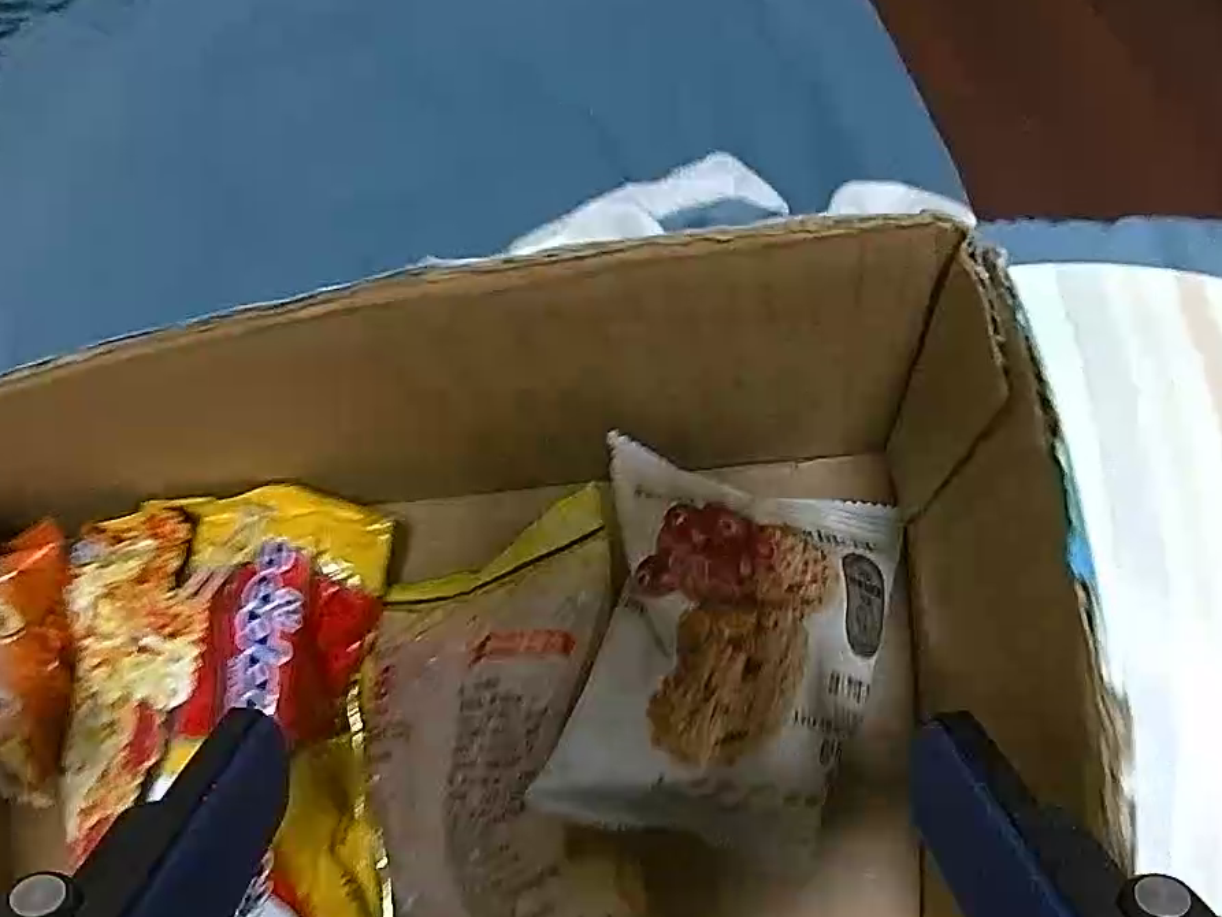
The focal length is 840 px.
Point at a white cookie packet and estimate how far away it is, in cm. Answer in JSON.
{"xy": [720, 708], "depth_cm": 16.5}
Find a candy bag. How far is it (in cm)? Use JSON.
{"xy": [13, 628], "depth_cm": 21.6}
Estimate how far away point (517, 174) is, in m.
0.699
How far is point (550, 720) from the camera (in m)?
0.167
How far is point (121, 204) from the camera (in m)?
0.806
